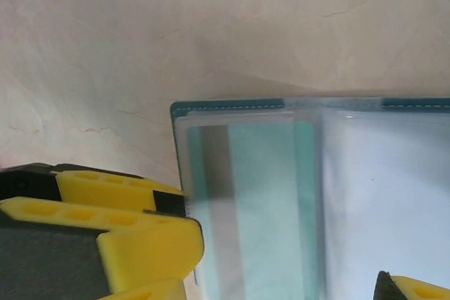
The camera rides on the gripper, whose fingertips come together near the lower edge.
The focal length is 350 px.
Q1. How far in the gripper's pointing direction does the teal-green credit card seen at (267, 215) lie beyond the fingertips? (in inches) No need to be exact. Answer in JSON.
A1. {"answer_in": 2}

